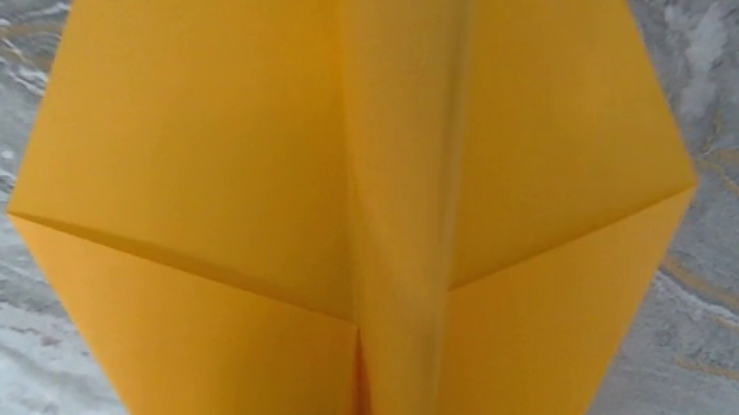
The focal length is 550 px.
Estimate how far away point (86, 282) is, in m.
0.08
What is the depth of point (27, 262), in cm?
9.3
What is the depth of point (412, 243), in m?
0.08
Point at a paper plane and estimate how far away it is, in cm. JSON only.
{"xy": [227, 167], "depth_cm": 8.1}
